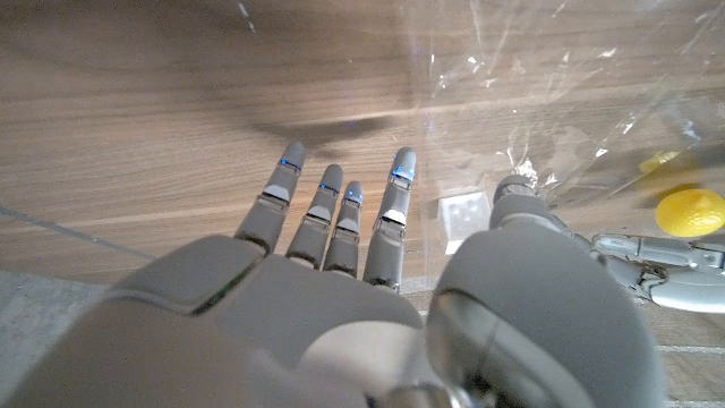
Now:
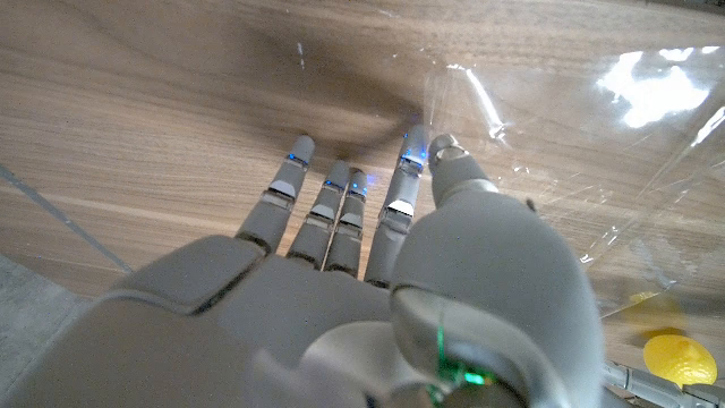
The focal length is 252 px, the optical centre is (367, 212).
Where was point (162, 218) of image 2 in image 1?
[175, 215]
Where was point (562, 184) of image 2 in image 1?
[565, 78]
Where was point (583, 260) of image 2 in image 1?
[594, 146]
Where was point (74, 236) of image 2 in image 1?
[106, 249]
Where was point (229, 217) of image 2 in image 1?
[235, 198]
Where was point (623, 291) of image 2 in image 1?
[637, 163]
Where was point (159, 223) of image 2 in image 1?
[174, 221]
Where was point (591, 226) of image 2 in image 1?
[601, 111]
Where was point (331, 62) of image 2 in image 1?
[283, 16]
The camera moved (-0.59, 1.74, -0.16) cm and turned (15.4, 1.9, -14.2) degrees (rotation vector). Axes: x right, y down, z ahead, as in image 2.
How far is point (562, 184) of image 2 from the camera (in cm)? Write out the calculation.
Match in image 1: (565, 78)
Lens distortion: small, but non-square pixels can throw off triangulation
Estimated depth: about 18.2 cm
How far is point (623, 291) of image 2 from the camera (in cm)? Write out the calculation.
Match in image 1: (637, 163)
Lens distortion: small
With the camera's turn undone = (637, 163) rotated by (-15.4, -1.9, 14.2) degrees = (620, 297)
Disparity in y = 297 - 291 = 6 px, too small to triangulate
Estimated depth: about 28.2 cm
